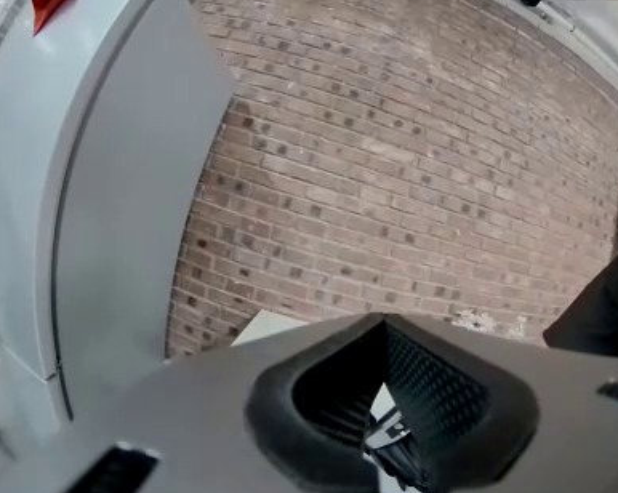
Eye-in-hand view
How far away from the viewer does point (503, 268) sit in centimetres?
83cm
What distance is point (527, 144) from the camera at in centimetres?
74cm
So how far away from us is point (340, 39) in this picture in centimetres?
77cm
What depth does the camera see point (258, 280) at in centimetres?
94cm
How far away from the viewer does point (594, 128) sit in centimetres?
65cm
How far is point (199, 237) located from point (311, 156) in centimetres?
52cm
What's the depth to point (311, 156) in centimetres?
85cm
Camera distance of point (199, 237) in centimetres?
94cm
